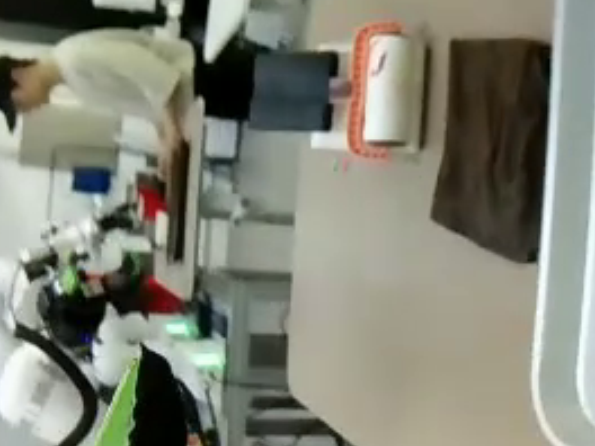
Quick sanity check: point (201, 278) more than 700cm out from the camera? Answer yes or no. no
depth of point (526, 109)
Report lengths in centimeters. about 58.1cm
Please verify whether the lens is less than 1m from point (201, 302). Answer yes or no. no
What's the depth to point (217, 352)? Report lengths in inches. about 100.3in
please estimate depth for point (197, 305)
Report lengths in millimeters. about 2979mm
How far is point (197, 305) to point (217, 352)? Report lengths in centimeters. about 45.9cm
